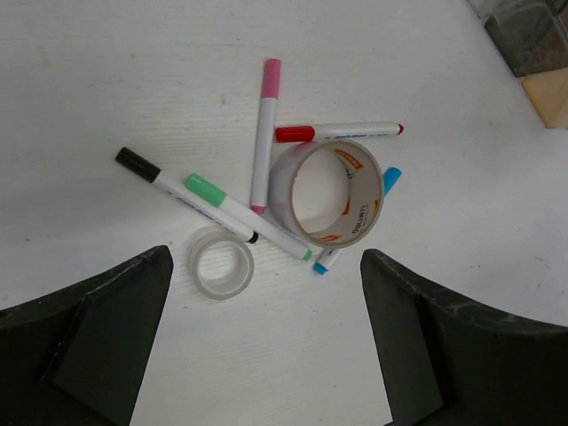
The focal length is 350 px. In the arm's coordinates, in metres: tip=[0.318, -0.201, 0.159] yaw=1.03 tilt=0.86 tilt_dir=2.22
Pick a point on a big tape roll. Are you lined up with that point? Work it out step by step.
Big tape roll: pixel (359, 216)
Going straight down, the gripper lands at: (202, 221)
Gap right in the picture ≈ 0.129 m
Gap up in the picture ≈ 0.001 m
Picture right, in the arm's axes = (cos(yaw), sin(yaw)) = (cos(1.03), sin(1.03)) = (0.515, 0.857)
Picture up, in the arm's axes = (-sin(yaw), cos(yaw)) = (-0.857, 0.515)
Move = gap right × picture right + gap up × picture up = 0.129 × (0.515, 0.857) + 0.001 × (-0.857, 0.515) = (0.066, 0.111) m
Goal = tip + move = (0.318, -0.201) + (0.066, 0.111) = (0.384, -0.090) m
Length of the move = √(0.066² + 0.111²) = 0.129 m
Lined up (within 0.02 m)? 0.129 ≥ 0.02, so no
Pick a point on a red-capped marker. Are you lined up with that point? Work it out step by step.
Red-capped marker: pixel (387, 129)
Going straight down, the gripper lands at: (202, 221)
Gap right in the picture ≈ 0.164 m
Gap up in the picture ≈ 0.079 m
Picture right, in the arm's axes = (cos(yaw), sin(yaw)) = (cos(1.03), sin(1.03)) = (0.515, 0.857)
Picture up, in the arm's axes = (-sin(yaw), cos(yaw)) = (-0.857, 0.515)
Move = gap right × picture right + gap up × picture up = 0.164 × (0.515, 0.857) + 0.079 × (-0.857, 0.515) = (0.017, 0.181) m
Goal = tip + move = (0.318, -0.201) + (0.017, 0.181) = (0.335, -0.020) m
Length of the move = √(0.017² + 0.181²) = 0.182 m
Lined up (within 0.02 m)? 0.182 ≥ 0.02, so no
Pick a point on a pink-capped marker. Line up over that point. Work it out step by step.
Pink-capped marker: pixel (271, 80)
Going straight down, the gripper lands at: (202, 221)
Gap right in the picture ≈ 0.053 m
Gap up in the picture ≈ 0.110 m
Picture right, in the arm's axes = (cos(yaw), sin(yaw)) = (cos(1.03), sin(1.03)) = (0.515, 0.857)
Picture up, in the arm's axes = (-sin(yaw), cos(yaw)) = (-0.857, 0.515)
Move = gap right × picture right + gap up × picture up = 0.053 × (0.515, 0.857) + 0.110 × (-0.857, 0.515) = (-0.067, 0.102) m
Goal = tip + move = (0.318, -0.201) + (-0.067, 0.102) = (0.251, -0.099) m
Length of the move = √((-0.067)² + 0.102²) = 0.122 m
Lined up already (within 0.02 m)? 0.122 ≥ 0.02, so no
